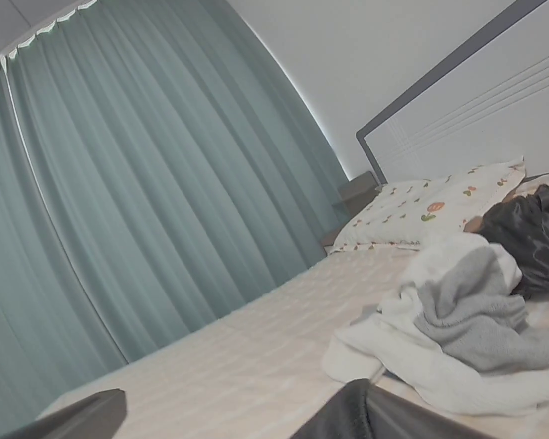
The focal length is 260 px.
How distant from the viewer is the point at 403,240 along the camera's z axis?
0.731m

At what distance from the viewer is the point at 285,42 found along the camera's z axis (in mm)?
1423

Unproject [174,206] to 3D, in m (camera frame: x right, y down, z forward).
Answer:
(-0.553, -0.085, 1.374)

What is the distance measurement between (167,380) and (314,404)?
0.505 meters

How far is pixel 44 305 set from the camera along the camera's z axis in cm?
110.9

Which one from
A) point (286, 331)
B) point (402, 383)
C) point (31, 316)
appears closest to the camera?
point (402, 383)

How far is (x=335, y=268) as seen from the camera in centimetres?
93.1

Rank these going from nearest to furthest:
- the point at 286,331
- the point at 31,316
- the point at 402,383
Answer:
the point at 402,383
the point at 286,331
the point at 31,316

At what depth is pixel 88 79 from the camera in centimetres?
134.8

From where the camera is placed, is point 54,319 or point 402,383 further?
point 54,319

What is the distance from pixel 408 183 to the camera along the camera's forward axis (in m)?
1.077

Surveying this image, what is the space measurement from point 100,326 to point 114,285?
10.30 inches

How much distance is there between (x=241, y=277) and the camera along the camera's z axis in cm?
140.8

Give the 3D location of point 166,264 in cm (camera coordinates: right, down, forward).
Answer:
(-59.3, 23.9, 132.3)

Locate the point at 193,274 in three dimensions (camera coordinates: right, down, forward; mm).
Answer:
(-443, 301, 1351)

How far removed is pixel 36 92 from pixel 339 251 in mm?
2160

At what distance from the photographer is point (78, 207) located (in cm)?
124.3

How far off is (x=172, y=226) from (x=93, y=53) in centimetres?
138.5

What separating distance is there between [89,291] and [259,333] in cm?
113.9

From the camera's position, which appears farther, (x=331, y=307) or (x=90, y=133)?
(x=90, y=133)

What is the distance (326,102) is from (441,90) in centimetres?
74.2

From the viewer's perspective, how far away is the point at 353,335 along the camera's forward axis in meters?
0.325
